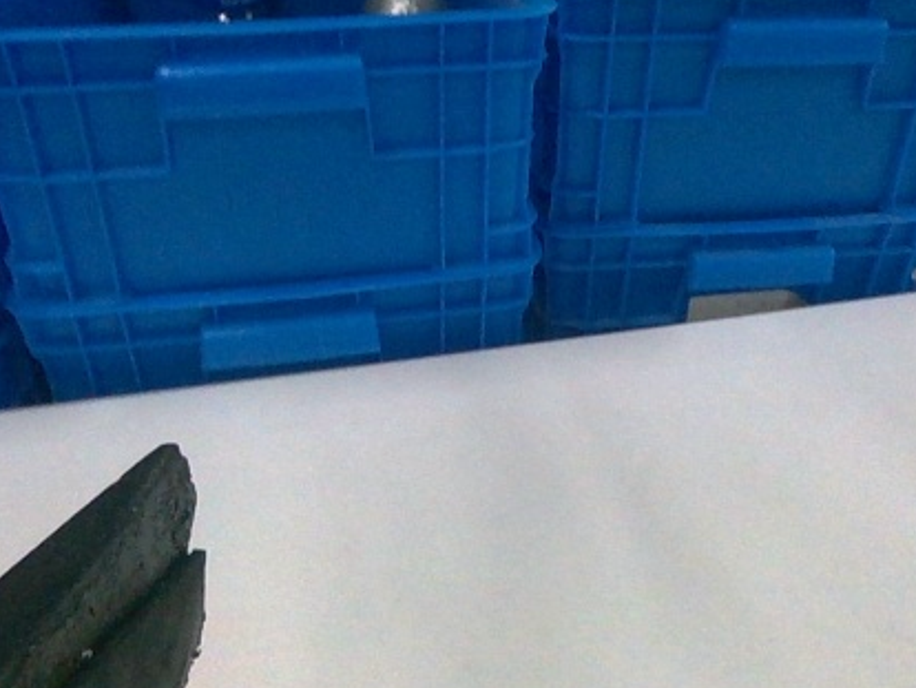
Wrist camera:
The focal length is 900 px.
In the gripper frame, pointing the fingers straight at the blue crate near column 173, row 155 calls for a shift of 17 cm to the left and 11 cm down.
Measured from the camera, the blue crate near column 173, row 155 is 47 cm away.
